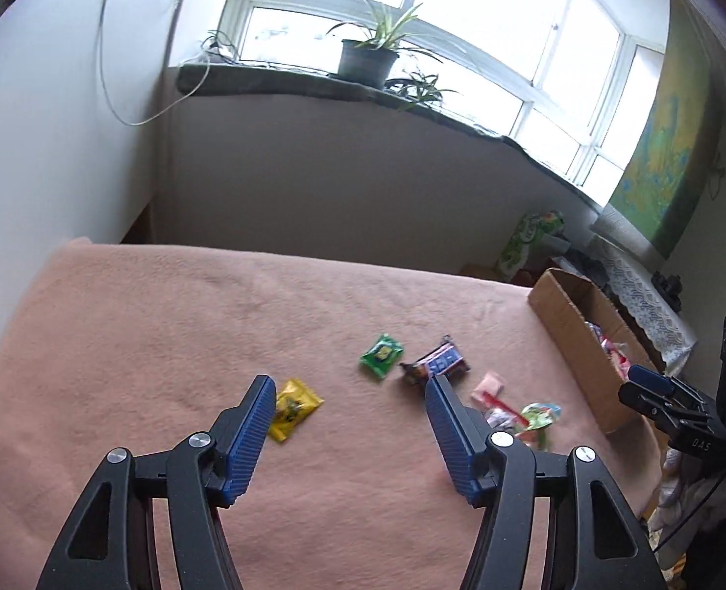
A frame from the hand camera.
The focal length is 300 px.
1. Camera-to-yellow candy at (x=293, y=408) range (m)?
0.190
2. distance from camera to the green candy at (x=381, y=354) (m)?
0.255
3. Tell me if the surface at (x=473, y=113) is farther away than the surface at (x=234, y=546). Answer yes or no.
yes
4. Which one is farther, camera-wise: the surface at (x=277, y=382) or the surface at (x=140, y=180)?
surface at (x=140, y=180)
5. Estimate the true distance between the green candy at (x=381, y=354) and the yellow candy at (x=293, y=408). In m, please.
0.094
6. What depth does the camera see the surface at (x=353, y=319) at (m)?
0.286
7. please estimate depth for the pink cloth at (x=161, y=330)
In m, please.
0.206
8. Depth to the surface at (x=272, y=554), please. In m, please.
0.117
